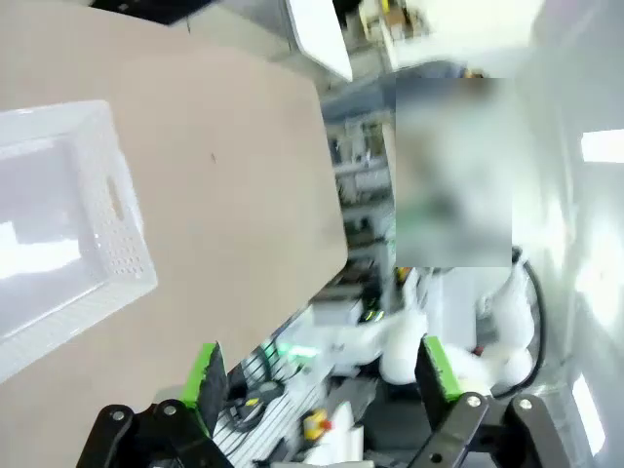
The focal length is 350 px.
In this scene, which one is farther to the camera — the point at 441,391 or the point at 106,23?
the point at 106,23

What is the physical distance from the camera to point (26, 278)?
0.300 meters

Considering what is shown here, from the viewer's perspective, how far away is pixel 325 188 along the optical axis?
136.6 cm

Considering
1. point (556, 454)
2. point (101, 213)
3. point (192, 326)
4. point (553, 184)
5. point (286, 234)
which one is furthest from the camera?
point (553, 184)

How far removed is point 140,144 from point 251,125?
1.345ft

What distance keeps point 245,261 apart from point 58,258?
1.468 ft

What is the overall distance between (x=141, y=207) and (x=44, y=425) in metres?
0.336

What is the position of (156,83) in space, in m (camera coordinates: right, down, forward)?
(-0.259, -0.278, 0.541)

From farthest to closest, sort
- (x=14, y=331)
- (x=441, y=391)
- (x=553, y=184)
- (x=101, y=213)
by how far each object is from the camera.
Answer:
(x=553, y=184), (x=101, y=213), (x=14, y=331), (x=441, y=391)

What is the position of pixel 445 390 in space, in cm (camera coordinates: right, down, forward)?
(4.5, 4.8, 10.1)

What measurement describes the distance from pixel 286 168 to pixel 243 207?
0.310 meters

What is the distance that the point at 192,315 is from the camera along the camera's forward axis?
0.568 metres

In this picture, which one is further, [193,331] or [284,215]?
[284,215]

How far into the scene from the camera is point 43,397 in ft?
0.943

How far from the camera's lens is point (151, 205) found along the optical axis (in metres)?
0.512

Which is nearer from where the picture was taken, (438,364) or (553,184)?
(438,364)

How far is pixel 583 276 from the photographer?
303.0 centimetres

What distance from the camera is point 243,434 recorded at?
2.831 feet

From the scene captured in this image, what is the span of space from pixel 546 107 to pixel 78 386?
4433 mm

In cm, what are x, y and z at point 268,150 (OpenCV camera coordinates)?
(-9.8, -25.0, 94.7)

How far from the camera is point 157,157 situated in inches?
21.03

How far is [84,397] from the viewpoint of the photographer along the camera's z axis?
13.42 inches

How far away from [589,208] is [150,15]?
406.5cm
